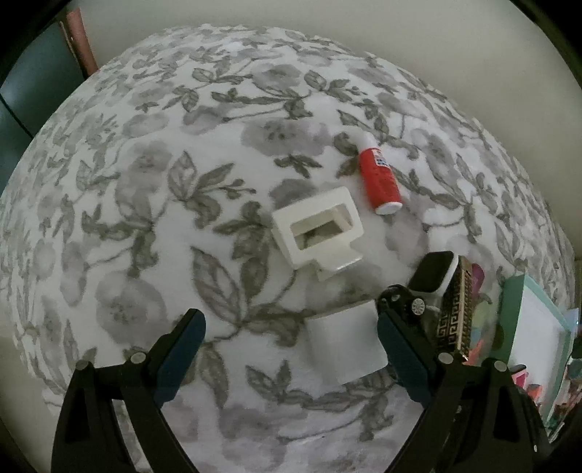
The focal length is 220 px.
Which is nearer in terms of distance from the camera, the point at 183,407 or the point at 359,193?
the point at 183,407

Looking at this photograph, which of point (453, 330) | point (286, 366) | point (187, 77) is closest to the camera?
point (453, 330)

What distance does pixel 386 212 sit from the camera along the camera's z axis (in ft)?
0.528

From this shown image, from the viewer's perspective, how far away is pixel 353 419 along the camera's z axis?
0.396 ft

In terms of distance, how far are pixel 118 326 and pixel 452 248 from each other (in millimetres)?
284

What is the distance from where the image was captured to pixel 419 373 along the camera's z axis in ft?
0.210

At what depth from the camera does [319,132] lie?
17.6 centimetres

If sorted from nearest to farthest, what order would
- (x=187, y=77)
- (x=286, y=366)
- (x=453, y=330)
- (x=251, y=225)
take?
(x=453, y=330) → (x=286, y=366) → (x=251, y=225) → (x=187, y=77)

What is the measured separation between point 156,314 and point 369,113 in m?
0.271

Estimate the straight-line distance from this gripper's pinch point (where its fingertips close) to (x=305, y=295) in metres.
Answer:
0.018

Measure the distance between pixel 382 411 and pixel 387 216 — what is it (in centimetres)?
15.1

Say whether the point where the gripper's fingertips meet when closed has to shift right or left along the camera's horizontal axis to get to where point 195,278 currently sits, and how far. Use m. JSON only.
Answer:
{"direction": "left", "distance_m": 0.064}

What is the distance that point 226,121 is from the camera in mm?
183

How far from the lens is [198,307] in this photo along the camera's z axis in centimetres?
13.7

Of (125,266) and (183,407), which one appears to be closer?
(183,407)

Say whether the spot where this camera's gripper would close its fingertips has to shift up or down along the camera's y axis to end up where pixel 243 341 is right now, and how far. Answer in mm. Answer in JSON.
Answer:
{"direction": "down", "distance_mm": 24}

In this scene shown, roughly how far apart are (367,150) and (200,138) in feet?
0.480

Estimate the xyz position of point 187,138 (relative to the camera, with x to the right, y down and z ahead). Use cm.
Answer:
(-9.5, -10.3, 17.4)

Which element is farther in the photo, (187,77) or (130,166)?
(187,77)

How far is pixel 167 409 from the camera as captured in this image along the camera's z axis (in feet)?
0.370

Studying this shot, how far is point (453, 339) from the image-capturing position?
0.097 m

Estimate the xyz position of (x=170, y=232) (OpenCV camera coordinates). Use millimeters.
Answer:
(-89, -13, 149)

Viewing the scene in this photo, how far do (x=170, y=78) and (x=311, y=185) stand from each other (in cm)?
27.0

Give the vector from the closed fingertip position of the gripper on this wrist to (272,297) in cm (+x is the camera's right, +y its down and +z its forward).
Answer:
(-1.1, -0.4, 1.2)

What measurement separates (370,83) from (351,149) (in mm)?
147

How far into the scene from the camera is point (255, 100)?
19.4 centimetres

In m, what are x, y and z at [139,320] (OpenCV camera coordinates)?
(-0.109, 0.051, 0.130)
